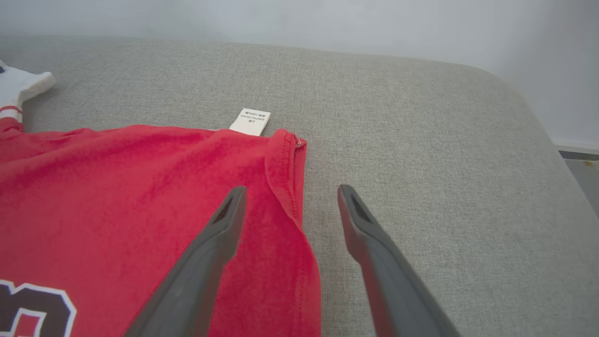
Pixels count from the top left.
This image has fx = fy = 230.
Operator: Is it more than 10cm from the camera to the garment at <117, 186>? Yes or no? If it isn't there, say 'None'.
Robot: yes
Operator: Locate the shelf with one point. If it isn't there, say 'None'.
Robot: None
